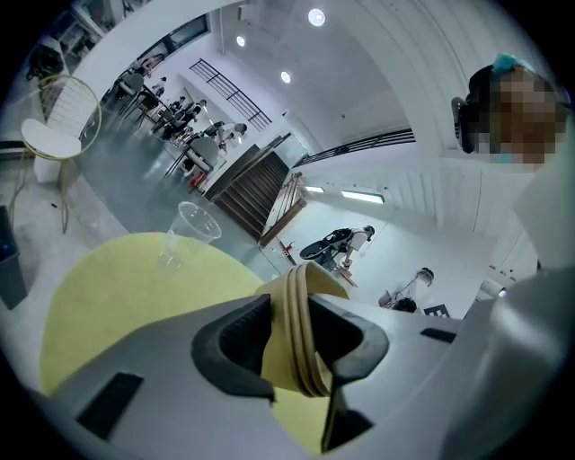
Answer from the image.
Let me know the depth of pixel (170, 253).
0.7 ft.
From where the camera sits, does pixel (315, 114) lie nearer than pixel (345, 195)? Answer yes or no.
no
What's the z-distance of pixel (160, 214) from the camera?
That's 3.2 ft.
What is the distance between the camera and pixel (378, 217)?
It's roughly 8.6 ft from the lens.
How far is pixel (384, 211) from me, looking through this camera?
Roughly 8.5 ft from the viewpoint.
